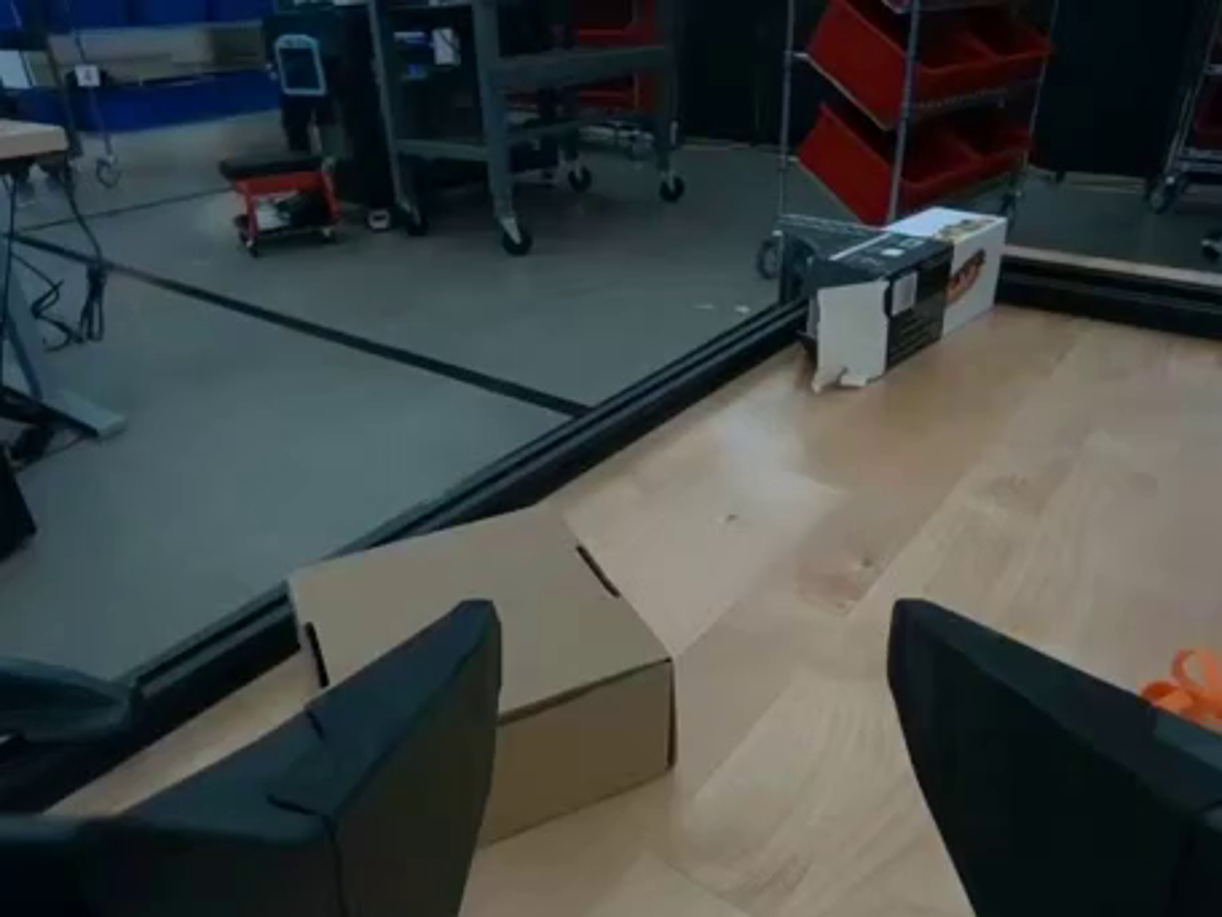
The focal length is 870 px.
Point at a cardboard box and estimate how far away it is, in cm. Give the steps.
Location: (976, 231)
Edge pixels: (937, 206), (990, 305)
Size in pixels = √((990 − 937)² + (305 − 206)²) = 112 px
Actual size ≈ 8.7 cm
Depth = focal length × actual size ÷ size in pixels = 870 × 8.7 ÷ 112 = 67.6 cm
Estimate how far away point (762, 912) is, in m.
0.25
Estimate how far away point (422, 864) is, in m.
0.08
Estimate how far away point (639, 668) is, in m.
0.27
